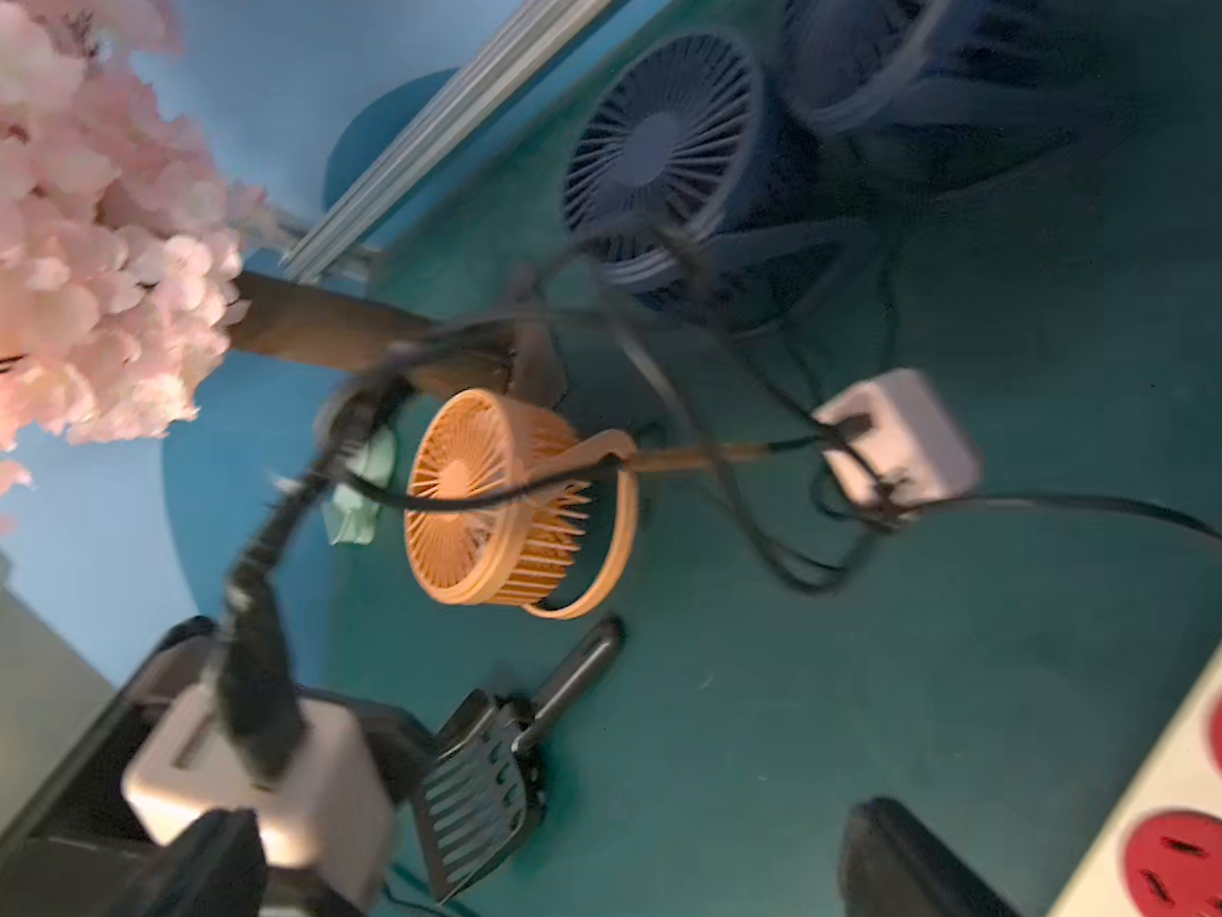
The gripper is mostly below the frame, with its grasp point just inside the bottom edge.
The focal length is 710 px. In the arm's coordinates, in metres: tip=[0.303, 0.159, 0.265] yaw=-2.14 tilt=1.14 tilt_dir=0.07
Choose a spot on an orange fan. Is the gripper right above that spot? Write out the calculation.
Orange fan: pixel (499, 552)
Going straight down, the gripper lands at: (1120, 795)
Error right in the picture ≈ -0.253 m
Error up in the picture ≈ 0.110 m
Picture right, in the arm's axes = (cos(yaw), sin(yaw)) = (cos(-2.14), sin(-2.14)) = (-0.539, -0.842)
Picture up, in the arm's axes = (-sin(yaw), cos(yaw)) = (0.842, -0.539)
Move = error right × picture right + error up × picture up = -0.253 × (-0.539, -0.842) + 0.110 × (0.842, -0.539) = (0.229, 0.154) m
Target = tip + move = (0.303, 0.159) + (0.229, 0.154) = (0.532, 0.313) m
Distance to move = √(0.229² + 0.154²) = 0.276 m
Lined up (within 0.02 m)? 0.276 ≥ 0.02, so no
